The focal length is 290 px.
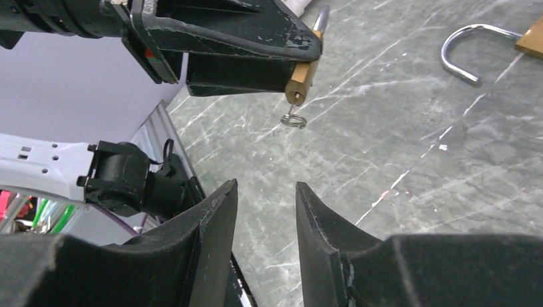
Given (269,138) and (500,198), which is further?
(269,138)

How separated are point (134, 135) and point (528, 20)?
0.718 metres

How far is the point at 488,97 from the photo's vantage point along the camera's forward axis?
0.260 meters

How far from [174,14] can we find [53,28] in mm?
81

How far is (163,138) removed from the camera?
1.980 feet

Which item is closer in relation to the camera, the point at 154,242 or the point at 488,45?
the point at 154,242

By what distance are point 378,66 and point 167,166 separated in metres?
0.386

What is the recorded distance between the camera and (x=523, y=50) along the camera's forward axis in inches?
9.90

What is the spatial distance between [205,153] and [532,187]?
1.380ft

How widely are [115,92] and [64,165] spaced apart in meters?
0.321

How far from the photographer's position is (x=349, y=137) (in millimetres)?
334

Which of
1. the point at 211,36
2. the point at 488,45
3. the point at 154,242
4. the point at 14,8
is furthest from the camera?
the point at 488,45

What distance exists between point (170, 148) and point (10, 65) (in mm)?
310

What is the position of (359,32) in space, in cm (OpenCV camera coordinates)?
(11.9, -16.5, 38.9)

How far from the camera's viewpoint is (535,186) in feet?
0.708

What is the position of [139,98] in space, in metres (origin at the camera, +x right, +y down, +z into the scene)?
(-0.298, -0.125, 0.652)

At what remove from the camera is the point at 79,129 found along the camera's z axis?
2.072 feet

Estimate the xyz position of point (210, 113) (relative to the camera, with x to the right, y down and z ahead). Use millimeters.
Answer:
(-113, -75, 536)

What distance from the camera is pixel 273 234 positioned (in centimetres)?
34.6

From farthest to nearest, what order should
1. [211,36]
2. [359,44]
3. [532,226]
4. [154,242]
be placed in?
[359,44]
[532,226]
[211,36]
[154,242]

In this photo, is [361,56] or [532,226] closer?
[532,226]

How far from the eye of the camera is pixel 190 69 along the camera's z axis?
0.179 meters

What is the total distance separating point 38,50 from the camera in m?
0.518
